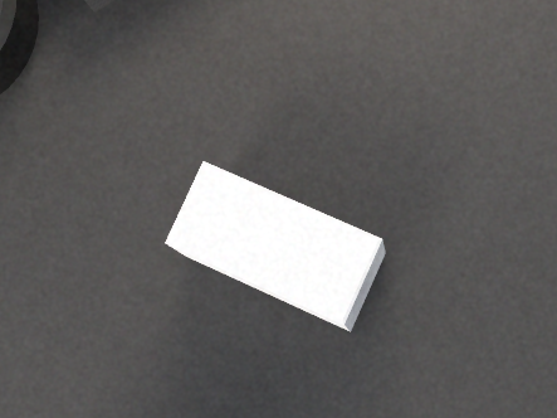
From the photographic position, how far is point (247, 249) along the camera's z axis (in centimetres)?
41.0

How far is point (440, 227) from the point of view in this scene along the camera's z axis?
0.444 meters

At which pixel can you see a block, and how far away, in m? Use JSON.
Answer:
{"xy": [277, 246], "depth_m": 0.409}

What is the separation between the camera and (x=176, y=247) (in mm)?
414

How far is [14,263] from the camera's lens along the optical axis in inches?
18.15

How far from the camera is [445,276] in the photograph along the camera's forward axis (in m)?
0.441

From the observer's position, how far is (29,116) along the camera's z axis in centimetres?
47.0
